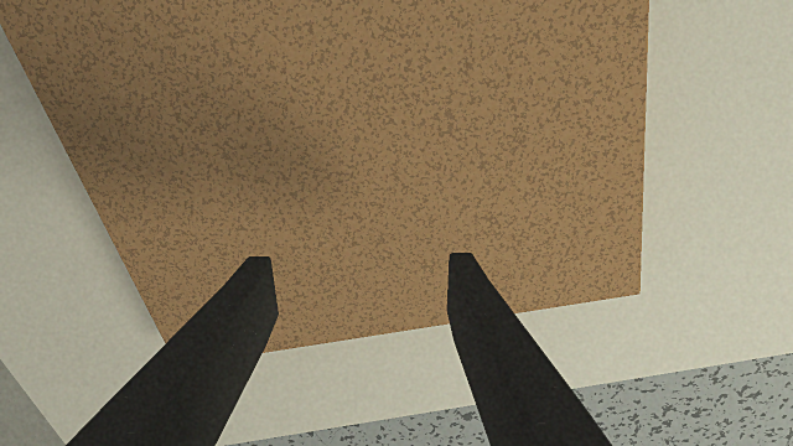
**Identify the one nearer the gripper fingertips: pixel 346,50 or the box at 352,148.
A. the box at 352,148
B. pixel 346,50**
A

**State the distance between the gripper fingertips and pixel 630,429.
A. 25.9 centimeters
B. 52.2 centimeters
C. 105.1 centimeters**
A

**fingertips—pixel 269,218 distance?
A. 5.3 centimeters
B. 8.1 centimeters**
B

